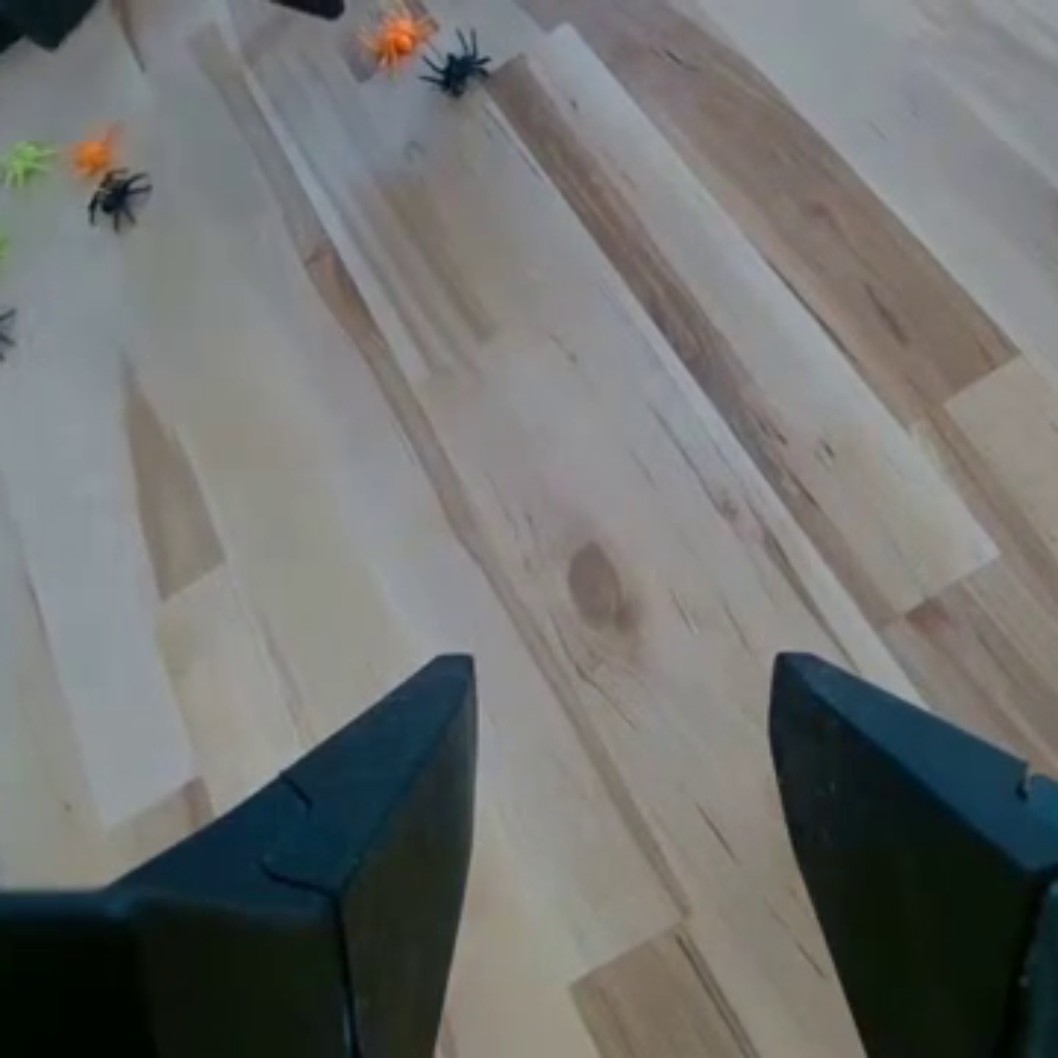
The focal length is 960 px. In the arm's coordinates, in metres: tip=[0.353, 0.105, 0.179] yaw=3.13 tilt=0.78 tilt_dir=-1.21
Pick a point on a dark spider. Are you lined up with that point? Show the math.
Dark spider: at (465, 63)
Where the gripper would land if it went straight down: (803, 807)
Offset right in the image ≈ -0.111 m
Offset up in the image ≈ 0.308 m
Image right, in the arm's axes = (cos(yaw), sin(yaw)) = (cos(3.13), sin(3.13)) = (-1.000, 0.012)
Image up, in the arm's axes = (-sin(yaw), cos(yaw)) = (-0.012, -1.000)
Move = offset right · image right + offset up · image up = -0.111 · (-1.000, 0.012) + 0.308 · (-0.012, -1.000) = (0.107, -0.309) m
Target = tip + move = (0.353, 0.105) + (0.107, -0.309) = (0.460, -0.204) m
Distance to move = √(0.107² + (-0.309)²) = 0.327 m
Lined up (within 0.02 m)? 0.327 ≥ 0.02, so no
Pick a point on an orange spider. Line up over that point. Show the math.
Orange spider: at (389, 45)
Where the gripper would land if it went straight down: (803, 807)
Offset right in the image ≈ -0.148 m
Offset up in the image ≈ 0.329 m
Image right, in the arm's axes = (cos(yaw), sin(yaw)) = (cos(3.13), sin(3.13)) = (-1.000, 0.012)
Image up, in the arm's axes = (-sin(yaw), cos(yaw)) = (-0.012, -1.000)
Move = offset right · image right + offset up · image up = -0.148 · (-1.000, 0.012) + 0.329 · (-0.012, -1.000) = (0.144, -0.331) m
Target = tip + move = (0.353, 0.105) + (0.144, -0.331) = (0.497, -0.226) m
Distance to move = √(0.144² + (-0.331)²) = 0.361 m
Lined up before moving (within 0.02 m)? 0.361 ≥ 0.02, so no
